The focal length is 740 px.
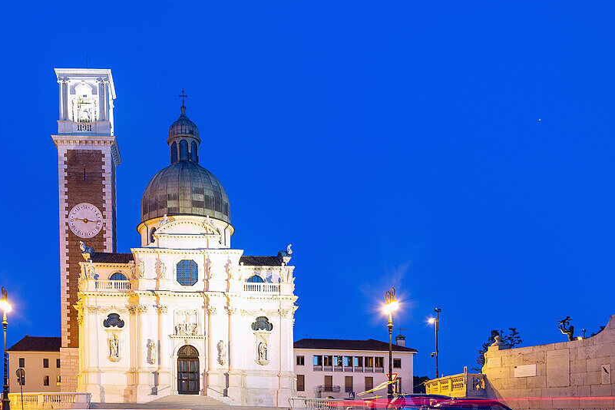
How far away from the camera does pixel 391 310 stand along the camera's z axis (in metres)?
33.3

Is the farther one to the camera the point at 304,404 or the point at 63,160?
the point at 63,160

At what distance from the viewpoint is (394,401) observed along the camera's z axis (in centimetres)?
2856

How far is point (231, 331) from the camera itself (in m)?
58.8

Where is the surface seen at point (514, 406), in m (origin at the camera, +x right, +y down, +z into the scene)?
(8.27, 8.04, 29.70)

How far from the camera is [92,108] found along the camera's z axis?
6946cm

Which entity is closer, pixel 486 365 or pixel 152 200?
pixel 486 365

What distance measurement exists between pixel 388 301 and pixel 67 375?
3944 centimetres

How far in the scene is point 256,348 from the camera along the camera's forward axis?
59511 millimetres

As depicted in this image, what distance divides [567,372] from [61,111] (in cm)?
5429

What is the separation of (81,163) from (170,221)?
1046cm

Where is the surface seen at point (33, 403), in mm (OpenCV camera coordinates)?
(-16573, 11989, 44948)

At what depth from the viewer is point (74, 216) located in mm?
65975

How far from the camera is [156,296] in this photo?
2296 inches

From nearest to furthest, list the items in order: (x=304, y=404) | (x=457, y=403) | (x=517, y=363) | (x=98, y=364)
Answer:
(x=457, y=403)
(x=517, y=363)
(x=304, y=404)
(x=98, y=364)

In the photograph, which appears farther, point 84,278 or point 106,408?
point 84,278

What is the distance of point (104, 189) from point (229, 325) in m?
18.0

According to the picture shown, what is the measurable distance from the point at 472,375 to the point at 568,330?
254 inches

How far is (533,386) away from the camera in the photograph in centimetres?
2924

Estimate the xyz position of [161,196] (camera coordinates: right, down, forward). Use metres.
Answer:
(-13.01, -0.72, 65.81)

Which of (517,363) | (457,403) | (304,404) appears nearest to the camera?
(457,403)

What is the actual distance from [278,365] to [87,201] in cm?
2296

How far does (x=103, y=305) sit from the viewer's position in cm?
5844
